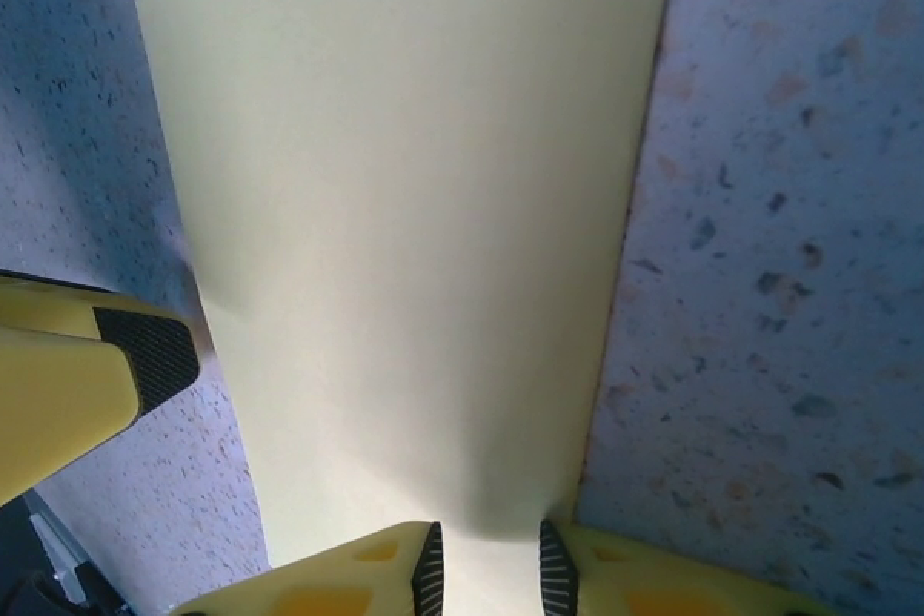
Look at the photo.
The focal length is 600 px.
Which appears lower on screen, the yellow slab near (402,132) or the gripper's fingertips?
the gripper's fingertips

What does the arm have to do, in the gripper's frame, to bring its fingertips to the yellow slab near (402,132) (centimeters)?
left: 1.3 cm, up: 6.0 cm, forward: 1.7 cm

